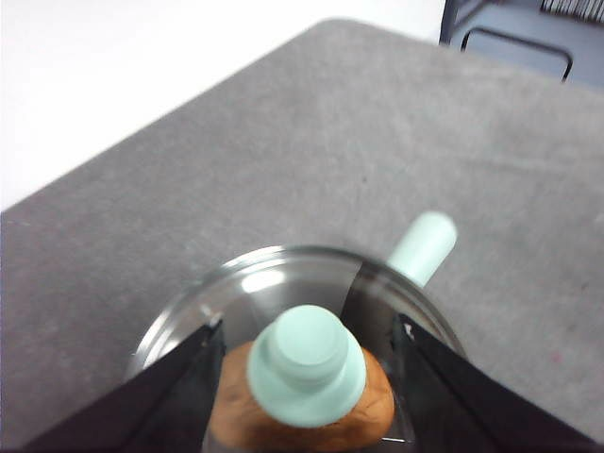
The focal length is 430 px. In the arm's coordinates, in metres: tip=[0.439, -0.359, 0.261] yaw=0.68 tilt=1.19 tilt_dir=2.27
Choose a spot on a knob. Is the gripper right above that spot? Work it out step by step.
Knob: pixel (308, 363)
Going straight down, the gripper lands at: (320, 428)
Gap right in the picture ≈ -0.004 m
Gap up in the picture ≈ 0.015 m
Picture right, in the arm's axes = (cos(yaw), sin(yaw)) = (cos(0.68), sin(0.68)) = (0.778, 0.629)
Picture up, in the arm's axes = (-sin(yaw), cos(yaw)) = (-0.629, 0.778)
Move = gap right × picture right + gap up × picture up = -0.004 × (0.778, 0.629) + 0.015 × (-0.629, 0.778) = (-0.013, 0.009) m
Goal = tip + move = (0.439, -0.359) + (-0.013, 0.009) = (0.426, -0.350) m
Length of the move = √((-0.013)² + 0.009²) = 0.016 m
Lined up (within 0.02 m)? 0.016 < 0.02, so yes
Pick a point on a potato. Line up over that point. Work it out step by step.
Potato: pixel (372, 409)
Going straight down, the gripper lands at: (320, 428)
Gap right in the picture ≈ 0.023 m
Gap up in the picture ≈ 0.016 m
Picture right, in the arm's axes = (cos(yaw), sin(yaw)) = (cos(0.68), sin(0.68)) = (0.778, 0.629)
Picture up, in the arm's axes = (-sin(yaw), cos(yaw)) = (-0.629, 0.778)
Move = gap right × picture right + gap up × picture up = 0.023 × (0.778, 0.629) + 0.016 × (-0.629, 0.778) = (0.008, 0.027) m
Goal = tip + move = (0.439, -0.359) + (0.008, 0.027) = (0.447, -0.332) m
Length of the move = √(0.008² + 0.027²) = 0.028 m
Lined up before the move (within 0.02 m)? 0.028 ≥ 0.02, so no
